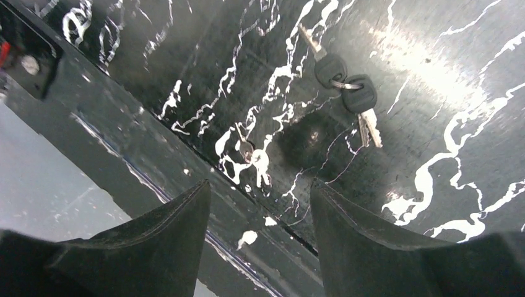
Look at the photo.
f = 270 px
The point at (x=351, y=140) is 0 mm above the table.
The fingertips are 87 mm off the table.
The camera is 218 mm above the table.
